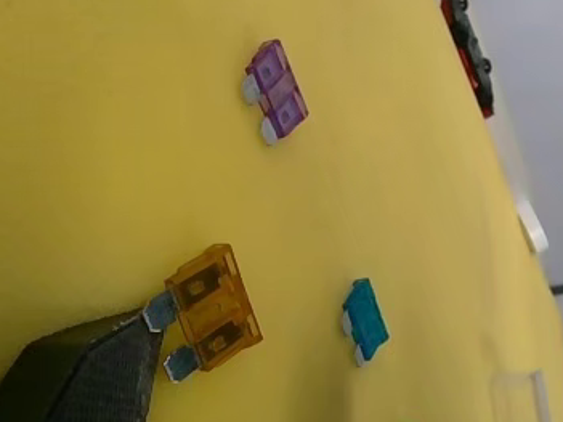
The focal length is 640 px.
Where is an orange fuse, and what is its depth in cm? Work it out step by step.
Location: (214, 307)
Edge pixels: (181, 267), (221, 364)
Apparent size = √((221 - 181)² + (364 - 267)²) = 105 px
Real size ≈ 1.7 cm
Distance = focal length · real size / apparent size = 640 · 1.7 / 105 = 10.4 cm
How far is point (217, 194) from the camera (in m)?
0.119
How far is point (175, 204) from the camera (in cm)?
10.6
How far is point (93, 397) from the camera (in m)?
0.067
